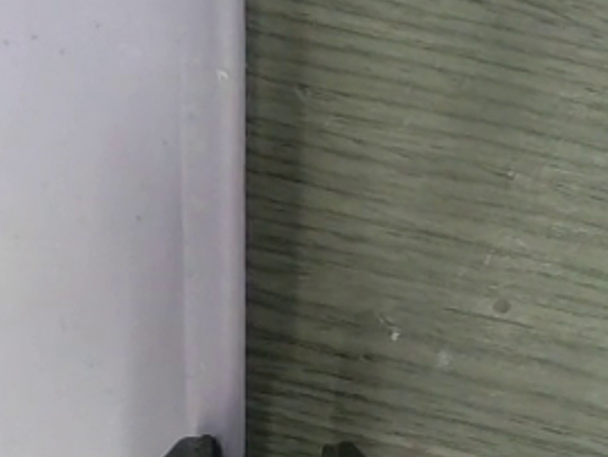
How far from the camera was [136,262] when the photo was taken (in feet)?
0.463

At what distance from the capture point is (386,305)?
5.68 inches

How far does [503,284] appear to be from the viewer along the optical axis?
143 mm

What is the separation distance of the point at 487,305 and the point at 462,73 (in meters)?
0.037

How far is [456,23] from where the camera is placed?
13.6 cm

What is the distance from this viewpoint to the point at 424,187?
0.460 feet

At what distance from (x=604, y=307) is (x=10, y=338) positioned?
0.320 feet

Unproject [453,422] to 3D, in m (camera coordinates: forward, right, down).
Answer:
(0.148, 0.025, 0.033)

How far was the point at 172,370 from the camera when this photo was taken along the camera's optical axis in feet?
0.475

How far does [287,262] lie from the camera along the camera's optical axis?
0.143 m

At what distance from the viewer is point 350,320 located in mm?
145

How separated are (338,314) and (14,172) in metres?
0.056

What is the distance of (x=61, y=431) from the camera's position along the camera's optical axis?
5.80 inches

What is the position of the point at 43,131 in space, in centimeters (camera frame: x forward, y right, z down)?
(13.7, -4.0, -1.4)

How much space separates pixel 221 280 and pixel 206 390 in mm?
19

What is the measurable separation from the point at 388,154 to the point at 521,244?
2.6 cm

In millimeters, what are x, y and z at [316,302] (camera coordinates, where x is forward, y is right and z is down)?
(144, 2, 12)
